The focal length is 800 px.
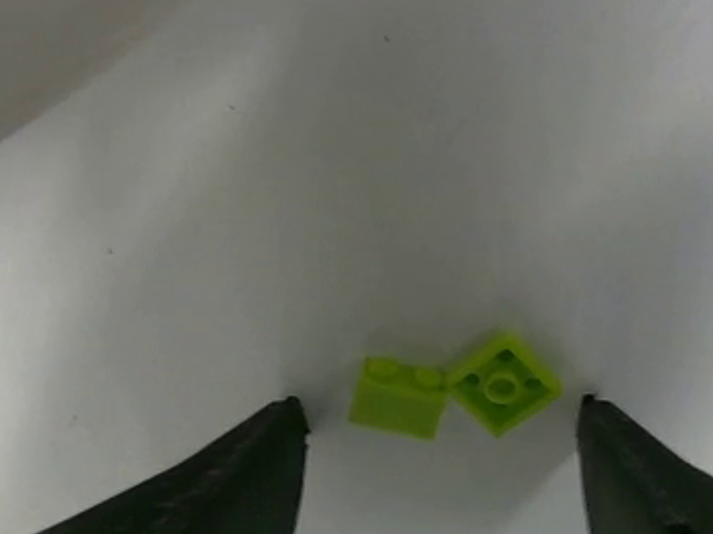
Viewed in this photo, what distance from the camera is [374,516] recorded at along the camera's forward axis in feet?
0.528

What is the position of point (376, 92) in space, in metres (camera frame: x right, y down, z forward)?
(0.003, -0.026, 0.122)

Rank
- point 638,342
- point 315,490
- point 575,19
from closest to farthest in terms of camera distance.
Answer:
point 575,19 < point 638,342 < point 315,490

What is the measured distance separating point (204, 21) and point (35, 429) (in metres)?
0.086

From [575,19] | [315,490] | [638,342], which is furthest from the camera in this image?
[315,490]

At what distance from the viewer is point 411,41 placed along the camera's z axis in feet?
0.387

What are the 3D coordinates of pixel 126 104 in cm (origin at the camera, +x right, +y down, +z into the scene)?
(-3.4, -2.4, 12.8)

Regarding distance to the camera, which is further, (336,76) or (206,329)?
(206,329)

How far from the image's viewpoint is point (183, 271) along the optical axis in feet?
0.460

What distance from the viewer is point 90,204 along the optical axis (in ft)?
0.448

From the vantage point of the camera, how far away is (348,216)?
0.432 feet

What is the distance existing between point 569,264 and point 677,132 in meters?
0.027

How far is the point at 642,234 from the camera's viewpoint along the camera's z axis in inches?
4.97

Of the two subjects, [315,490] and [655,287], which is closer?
[655,287]

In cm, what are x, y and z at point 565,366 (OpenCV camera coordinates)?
(3.8, 1.8, 13.9)

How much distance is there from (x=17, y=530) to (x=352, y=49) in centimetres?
12.3

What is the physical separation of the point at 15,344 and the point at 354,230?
0.066m

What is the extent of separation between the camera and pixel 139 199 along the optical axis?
135 millimetres

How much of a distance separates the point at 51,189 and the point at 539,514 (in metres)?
0.107

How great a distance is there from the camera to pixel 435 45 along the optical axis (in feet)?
0.386

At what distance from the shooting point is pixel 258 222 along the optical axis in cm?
13.4

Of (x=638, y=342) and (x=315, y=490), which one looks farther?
(x=315, y=490)
